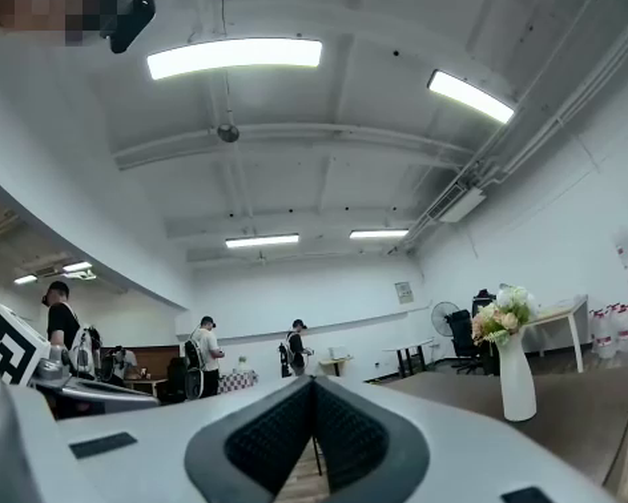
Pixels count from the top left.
The difference in camera distance, the spot at x=314, y=184 minus the spot at x=475, y=402, is 2.59 m.
Between the spot at x=149, y=141 and the spot at x=314, y=184, the distance is 2.26 m.
From the spot at x=214, y=189 to the spot at x=465, y=322 it is 4.44 m.
The camera's distance to the spot at x=465, y=322 comes out to 2.71 m.
The scene depth at the spot at x=277, y=269 is 4.34 m.
From where the picture was taken, the spot at x=214, y=189 is about 2.75 m away.
Of the two, the spot at x=382, y=330 and the spot at x=149, y=141, the one nearest the camera is the spot at x=149, y=141.
